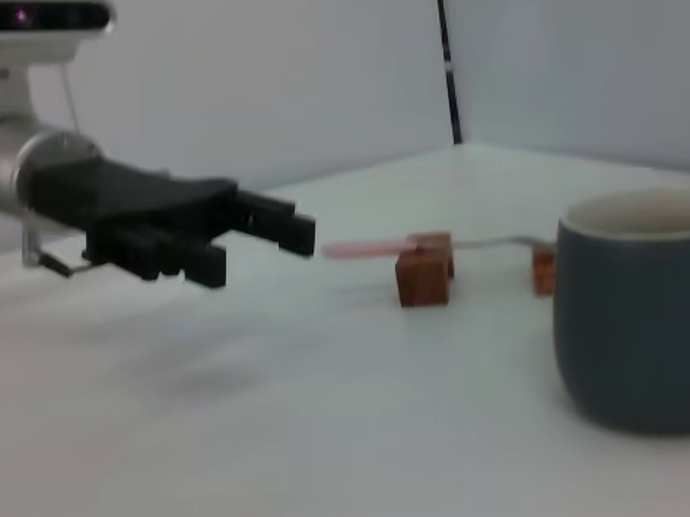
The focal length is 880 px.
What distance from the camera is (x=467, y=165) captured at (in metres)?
0.912

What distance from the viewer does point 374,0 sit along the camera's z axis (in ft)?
3.074

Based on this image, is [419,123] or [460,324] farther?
[419,123]

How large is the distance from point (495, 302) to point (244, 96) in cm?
47.2

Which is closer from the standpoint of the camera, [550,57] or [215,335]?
[215,335]

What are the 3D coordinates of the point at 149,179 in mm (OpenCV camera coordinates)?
(-106, -43, 487)

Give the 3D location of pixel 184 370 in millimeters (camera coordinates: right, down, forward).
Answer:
(-88, 62, 494)

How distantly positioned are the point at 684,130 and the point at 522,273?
275 mm

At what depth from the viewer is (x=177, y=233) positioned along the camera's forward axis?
0.454 meters

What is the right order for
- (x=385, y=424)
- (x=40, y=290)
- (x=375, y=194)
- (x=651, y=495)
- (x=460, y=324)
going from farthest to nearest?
(x=375, y=194)
(x=40, y=290)
(x=460, y=324)
(x=385, y=424)
(x=651, y=495)

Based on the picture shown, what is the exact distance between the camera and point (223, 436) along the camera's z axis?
41.3 cm

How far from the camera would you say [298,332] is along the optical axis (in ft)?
1.722

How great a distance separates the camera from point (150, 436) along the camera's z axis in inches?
16.72

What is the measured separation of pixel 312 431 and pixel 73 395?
154 millimetres

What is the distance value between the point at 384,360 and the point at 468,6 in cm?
58.0

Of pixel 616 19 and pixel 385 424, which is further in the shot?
pixel 616 19

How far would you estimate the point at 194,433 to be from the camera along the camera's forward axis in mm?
419

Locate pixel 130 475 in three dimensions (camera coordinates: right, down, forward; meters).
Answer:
(-0.093, 0.094, 0.392)

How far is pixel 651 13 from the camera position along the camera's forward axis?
73.5cm

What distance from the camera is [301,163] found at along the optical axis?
94.9 centimetres

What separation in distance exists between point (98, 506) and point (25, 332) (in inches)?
10.15

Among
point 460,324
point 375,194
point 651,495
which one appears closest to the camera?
point 651,495

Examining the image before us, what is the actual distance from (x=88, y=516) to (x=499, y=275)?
0.993 feet
